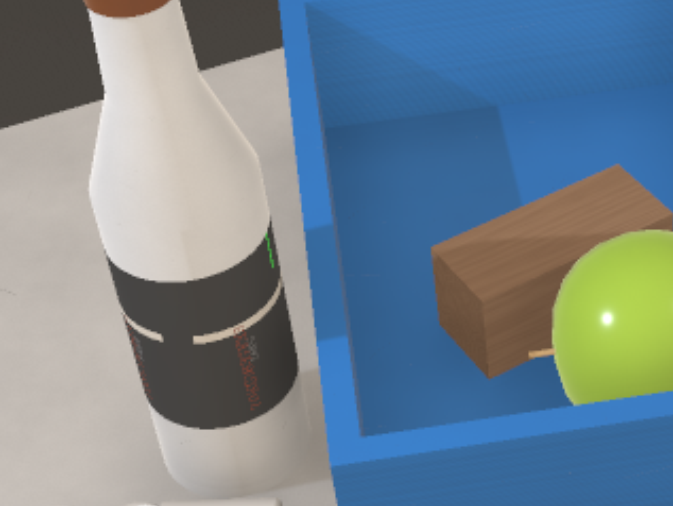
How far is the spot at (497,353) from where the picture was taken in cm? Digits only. 73.0
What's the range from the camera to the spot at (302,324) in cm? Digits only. 78.0
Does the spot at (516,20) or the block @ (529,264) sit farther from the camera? spot at (516,20)
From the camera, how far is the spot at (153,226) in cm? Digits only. 61.9
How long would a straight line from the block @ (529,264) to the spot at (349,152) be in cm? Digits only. 16.7
